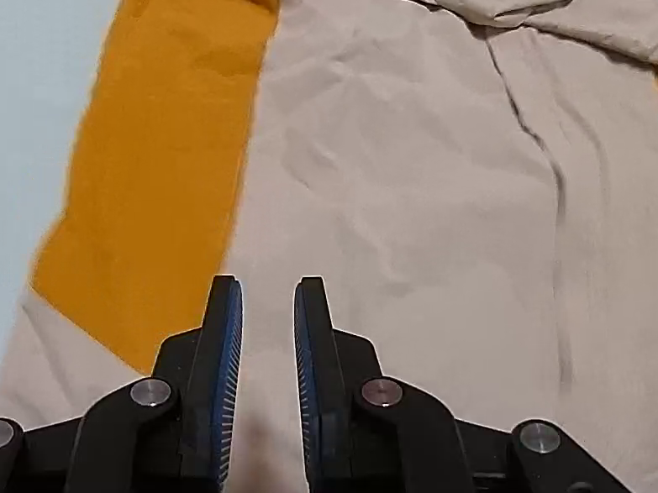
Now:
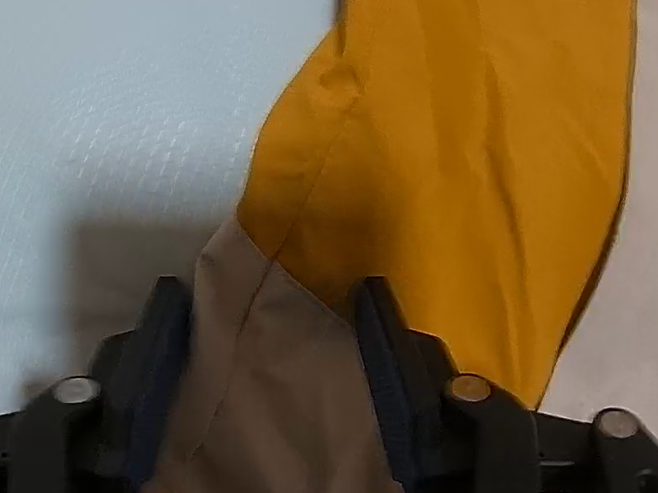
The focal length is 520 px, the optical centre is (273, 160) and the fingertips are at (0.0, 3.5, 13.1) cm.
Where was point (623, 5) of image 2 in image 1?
[235, 162]
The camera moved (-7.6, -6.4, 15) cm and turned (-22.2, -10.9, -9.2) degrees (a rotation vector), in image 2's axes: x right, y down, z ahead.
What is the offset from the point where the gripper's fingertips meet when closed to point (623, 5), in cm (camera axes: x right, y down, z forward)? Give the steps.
In image 1: (235, 162)
Lens distortion: too large to triangulate
Estimated depth ≈ 13.8 cm
Right of the camera ≈ 11.6 cm
Down from the camera ≈ -5.1 cm
From the fingertips = (right, down, depth) − fingertips = (11.6, -5.1, 13.8) − (0.0, 3.5, 13.1) = (11.6, -8.6, 0.7) cm
Between the fingers? no
